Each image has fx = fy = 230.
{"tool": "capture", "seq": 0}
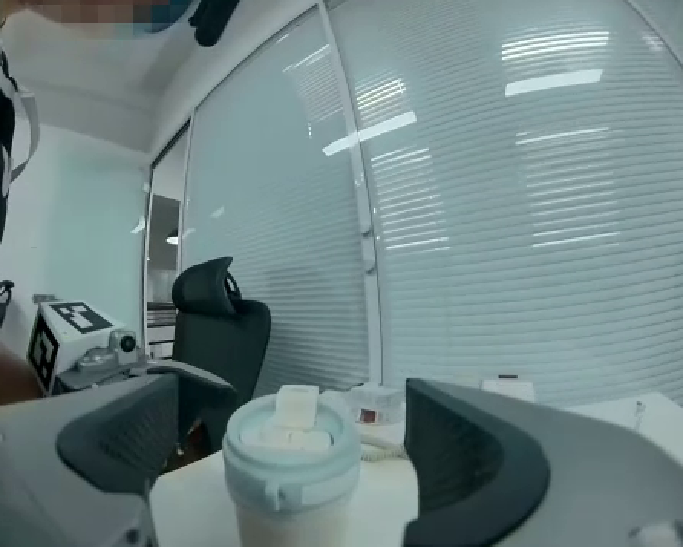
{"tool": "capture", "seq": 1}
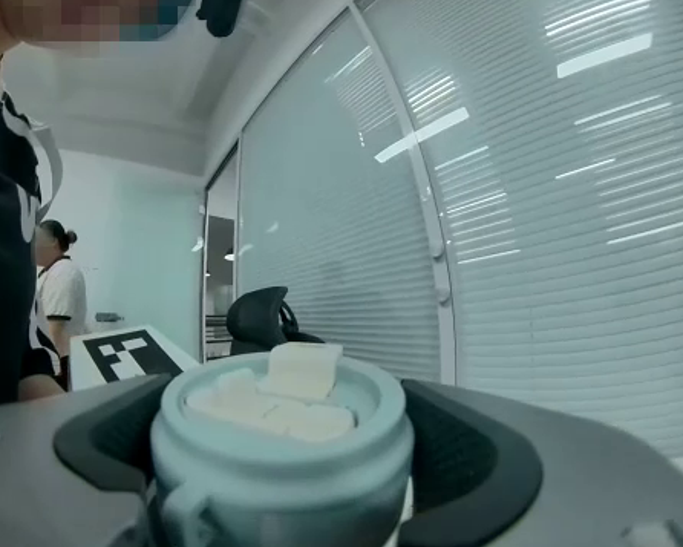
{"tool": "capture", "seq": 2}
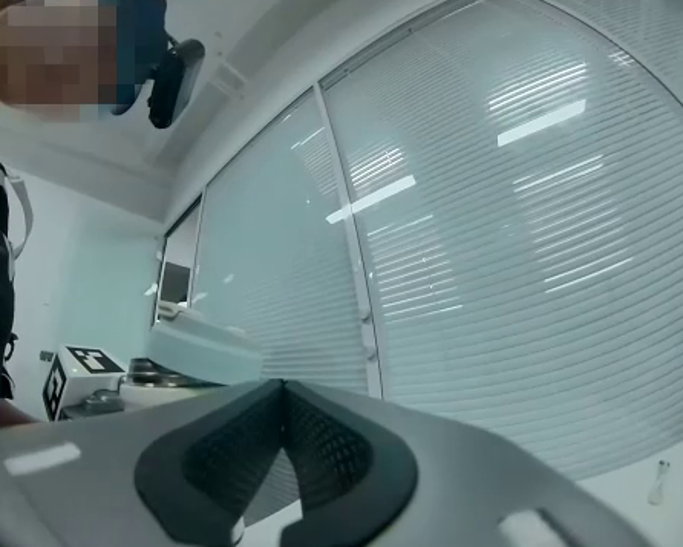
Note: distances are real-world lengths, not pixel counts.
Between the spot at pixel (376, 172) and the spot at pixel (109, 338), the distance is 2187 mm.
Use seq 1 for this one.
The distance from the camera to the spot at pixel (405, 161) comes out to 604 mm.
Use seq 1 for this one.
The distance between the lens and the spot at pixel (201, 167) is 1994 mm.
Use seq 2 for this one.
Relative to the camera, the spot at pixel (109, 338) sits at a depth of 1247 mm.
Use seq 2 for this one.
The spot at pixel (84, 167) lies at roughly 1283 mm from the camera.
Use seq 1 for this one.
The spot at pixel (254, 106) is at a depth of 1238 mm.
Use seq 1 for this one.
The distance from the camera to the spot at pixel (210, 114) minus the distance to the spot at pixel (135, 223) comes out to 622 mm.
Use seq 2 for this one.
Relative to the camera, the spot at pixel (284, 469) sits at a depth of 576 mm.
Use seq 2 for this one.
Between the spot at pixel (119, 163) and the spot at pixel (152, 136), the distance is 471 mm.
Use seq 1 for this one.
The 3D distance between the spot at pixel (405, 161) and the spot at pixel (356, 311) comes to 439 mm.
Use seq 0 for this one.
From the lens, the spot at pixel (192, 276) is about 629 mm away.
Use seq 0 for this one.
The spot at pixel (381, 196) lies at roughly 614 mm from the camera.
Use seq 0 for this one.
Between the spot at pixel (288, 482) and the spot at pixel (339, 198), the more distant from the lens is the spot at pixel (339, 198).
